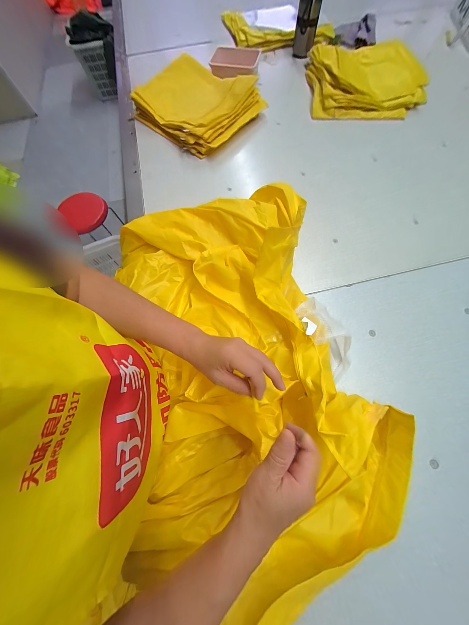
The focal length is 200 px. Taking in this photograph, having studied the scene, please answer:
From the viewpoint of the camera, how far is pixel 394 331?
1.426 ft

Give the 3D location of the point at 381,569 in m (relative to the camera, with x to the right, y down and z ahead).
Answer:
(0.229, 0.400, 0.316)

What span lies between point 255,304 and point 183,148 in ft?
1.878

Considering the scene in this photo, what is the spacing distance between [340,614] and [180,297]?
0.582 metres

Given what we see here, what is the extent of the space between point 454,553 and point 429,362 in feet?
0.948

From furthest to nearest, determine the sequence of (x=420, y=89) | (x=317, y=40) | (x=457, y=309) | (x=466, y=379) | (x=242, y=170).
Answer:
(x=317, y=40) → (x=420, y=89) → (x=242, y=170) → (x=457, y=309) → (x=466, y=379)

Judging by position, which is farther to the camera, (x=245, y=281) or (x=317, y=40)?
(x=317, y=40)

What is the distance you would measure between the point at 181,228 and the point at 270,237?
23.6 centimetres

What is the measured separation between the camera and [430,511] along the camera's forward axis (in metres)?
0.338

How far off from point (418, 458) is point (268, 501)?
0.356 metres

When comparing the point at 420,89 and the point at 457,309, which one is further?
the point at 420,89

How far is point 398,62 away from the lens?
0.702m

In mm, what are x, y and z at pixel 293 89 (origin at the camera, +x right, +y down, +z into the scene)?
(225, -846, 771)

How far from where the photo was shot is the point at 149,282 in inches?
17.76

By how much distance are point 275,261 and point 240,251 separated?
0.307ft

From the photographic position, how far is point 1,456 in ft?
0.412

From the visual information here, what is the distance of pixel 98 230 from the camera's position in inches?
54.16

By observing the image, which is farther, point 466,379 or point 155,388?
point 466,379

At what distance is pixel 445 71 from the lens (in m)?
0.755

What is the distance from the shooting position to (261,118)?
2.221 feet

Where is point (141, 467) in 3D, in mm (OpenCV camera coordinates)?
(-102, 170, 223)

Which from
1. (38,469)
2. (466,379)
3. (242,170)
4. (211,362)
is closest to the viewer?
(38,469)

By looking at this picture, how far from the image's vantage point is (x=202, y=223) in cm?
49.0
